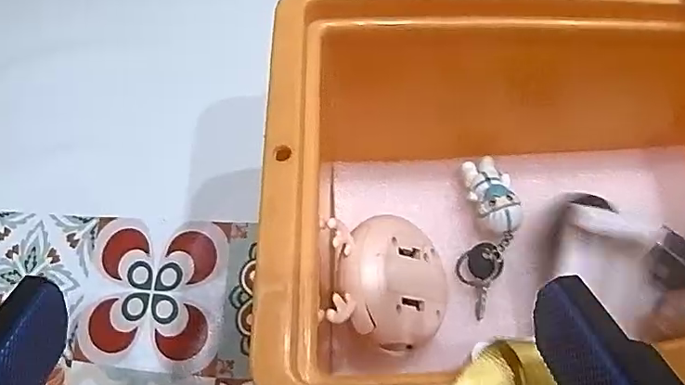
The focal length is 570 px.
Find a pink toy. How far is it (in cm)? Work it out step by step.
Location: (387, 277)
Edge pixels: (383, 349), (386, 215)
Apparent span = √((386 - 383)² + (349 - 215)²) = 134 px
True span ≈ 6.5 cm
Distance = focal length · true span / apparent span = 570 · 6.5 / 134 = 27.6 cm
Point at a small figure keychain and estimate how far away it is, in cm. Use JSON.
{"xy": [500, 211], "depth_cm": 30.3}
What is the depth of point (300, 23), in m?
0.25
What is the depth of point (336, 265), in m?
0.26
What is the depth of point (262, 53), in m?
0.44
